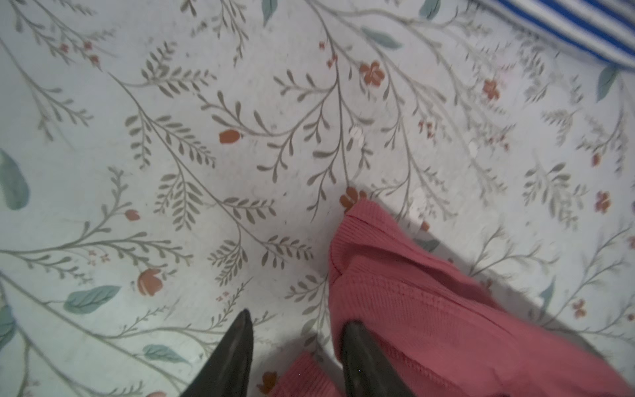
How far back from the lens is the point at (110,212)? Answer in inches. 4.3 inches
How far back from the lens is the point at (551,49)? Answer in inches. 6.5 inches
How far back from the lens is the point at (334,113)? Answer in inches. 5.2 inches
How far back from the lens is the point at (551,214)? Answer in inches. 6.4 inches
